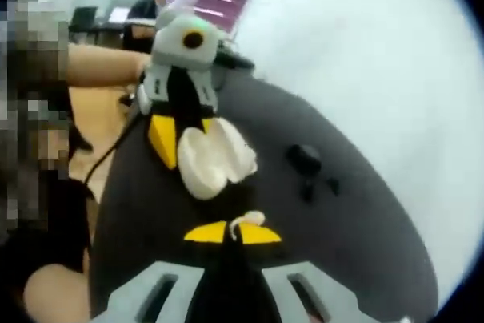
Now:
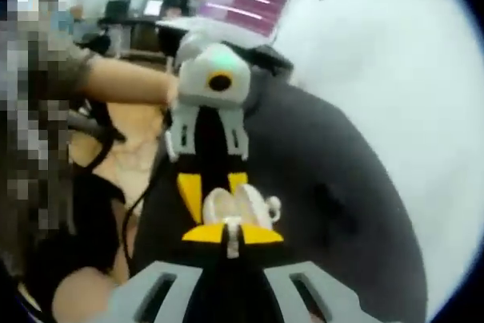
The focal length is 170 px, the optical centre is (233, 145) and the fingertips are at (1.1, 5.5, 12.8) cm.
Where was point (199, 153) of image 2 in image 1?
[172, 104]
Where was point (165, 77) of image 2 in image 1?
[136, 54]
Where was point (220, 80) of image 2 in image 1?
[193, 38]
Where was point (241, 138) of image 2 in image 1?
[210, 94]
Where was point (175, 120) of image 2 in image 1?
[146, 75]
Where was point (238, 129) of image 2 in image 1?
[207, 87]
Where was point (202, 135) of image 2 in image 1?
[174, 90]
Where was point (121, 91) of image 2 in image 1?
[93, 71]
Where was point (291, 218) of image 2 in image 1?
[269, 175]
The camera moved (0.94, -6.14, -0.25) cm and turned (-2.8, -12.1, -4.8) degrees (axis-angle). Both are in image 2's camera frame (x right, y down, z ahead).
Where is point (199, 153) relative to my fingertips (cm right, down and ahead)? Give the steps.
Match in image 1: (172, 104)
Lens distortion: small
Without the rotation = (172, 104) rotated by (2.8, 12.1, 4.8) degrees = (213, 94)
Shift in y = 94 − 153 = -59 px
Pixels from centre = 94 − 145 = -51 px
Depth = (focal length × move down − pixels from centre × move ahead) / shift = (170 × (-6.14) − (-51) × (-0.25)) / (-59) = (-1043.8 − 12.75) / (-59) = -1056.55 / (-59) = 17.9 cm
Right of the camera ≈ -3.7 cm
Down from the camera ≈ 0.9 cm
From the fingertips = (right, down, depth) − fingertips = (-3.7, 0.9, 17.9) − (1.1, 5.5, 12.8) = (-4.8, -4.6, 5.1) cm
Is that point where the fingertips would close? no
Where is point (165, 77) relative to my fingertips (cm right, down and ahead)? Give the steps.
Match in image 1: (136, 54)
Lens distortion: too large to triangulate
Estimated depth ≈ 24.5 cm
Right of the camera ≈ -11.2 cm
Down from the camera ≈ -11.1 cm
From the fingertips = (right, down, depth) − fingertips = (-11.2, -11.1, 24.5) − (1.1, 5.5, 12.8) = (-12.3, -16.6, 11.7) cm
Is that point where the fingertips would close? no
